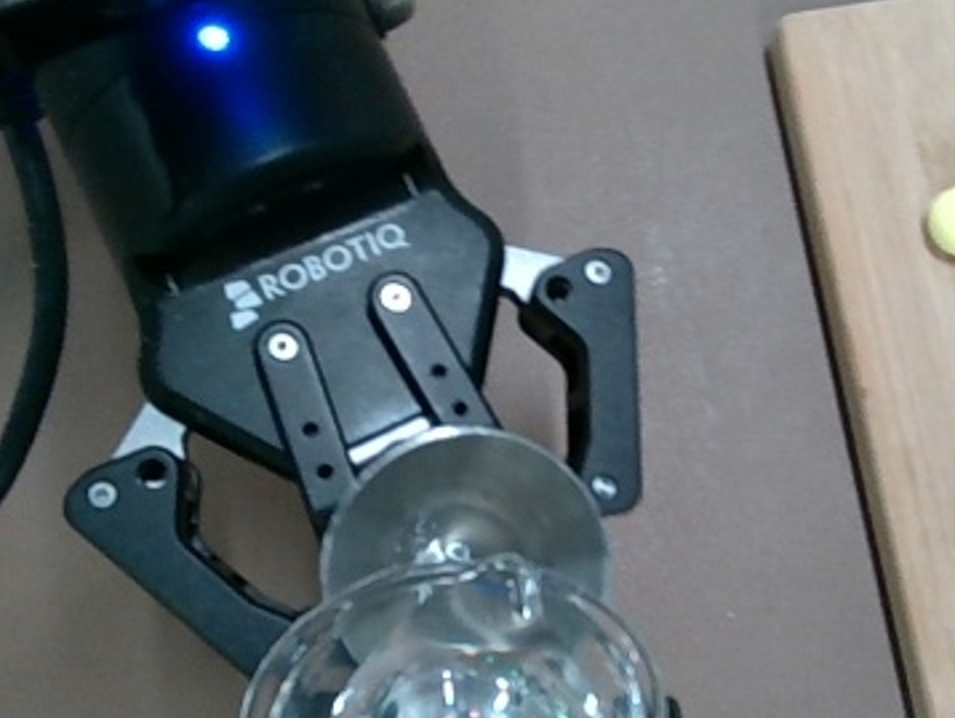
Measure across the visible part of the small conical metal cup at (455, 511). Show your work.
True size ≈ 4.4 cm
Edges: (335, 510), (601, 513)
Size in pixels = √((601 - 335)² + (513 - 510)²) = 266 px
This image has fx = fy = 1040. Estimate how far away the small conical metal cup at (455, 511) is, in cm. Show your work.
Depth = focal length · true size / size in pixels = 1040 · 4.4 / 266 = 17.2 cm
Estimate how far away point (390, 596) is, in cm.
14.0
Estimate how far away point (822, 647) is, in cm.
31.2
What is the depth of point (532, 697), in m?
0.13
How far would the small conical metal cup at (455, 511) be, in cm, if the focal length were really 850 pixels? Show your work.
Depth = focal length · true size / size in pixels = 850 · 4.4 / 266 = 14.1 cm
